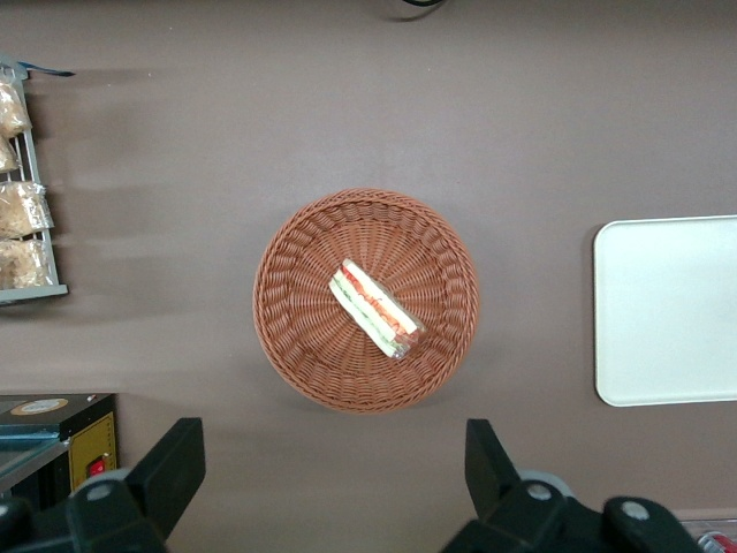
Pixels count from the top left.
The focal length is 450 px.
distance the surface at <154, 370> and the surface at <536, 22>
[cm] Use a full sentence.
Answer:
The distance separating the surface at <154, 370> and the surface at <536, 22> is roughly 72.3cm.
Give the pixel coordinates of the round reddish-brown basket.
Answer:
<306, 346>
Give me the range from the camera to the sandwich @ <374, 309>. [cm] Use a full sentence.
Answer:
As far as I can tell, the sandwich @ <374, 309> is 54.3cm from the camera.
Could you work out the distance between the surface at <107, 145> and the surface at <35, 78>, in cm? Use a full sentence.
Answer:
The vector from the surface at <107, 145> to the surface at <35, 78> has a length of 13.0cm.
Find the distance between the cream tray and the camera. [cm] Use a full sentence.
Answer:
The estimated depth of the cream tray from the camera is 63.1cm.
